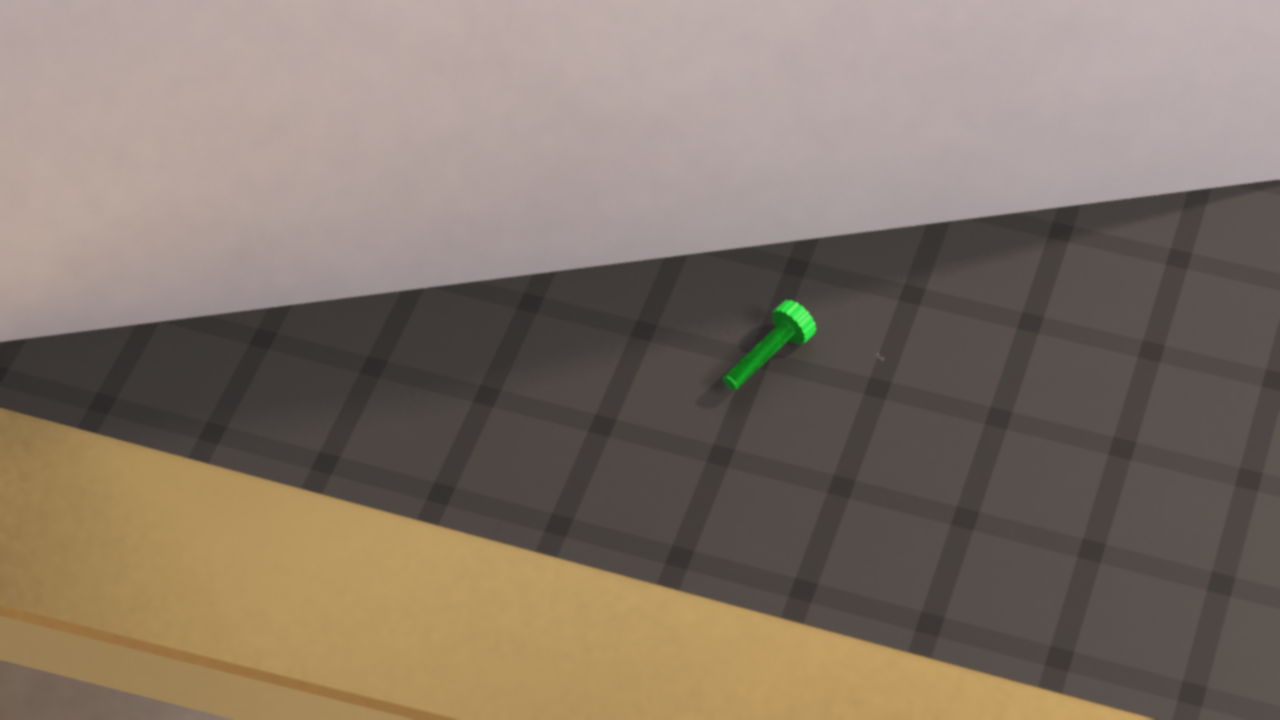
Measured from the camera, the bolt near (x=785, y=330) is 733 millimeters away.
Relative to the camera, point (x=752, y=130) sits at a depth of 722 millimeters.
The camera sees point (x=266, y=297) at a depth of 754 millimeters.
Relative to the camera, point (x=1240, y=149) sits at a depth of 752 millimeters.
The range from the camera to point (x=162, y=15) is 664 millimeters.
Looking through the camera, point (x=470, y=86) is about 696 millimeters away.
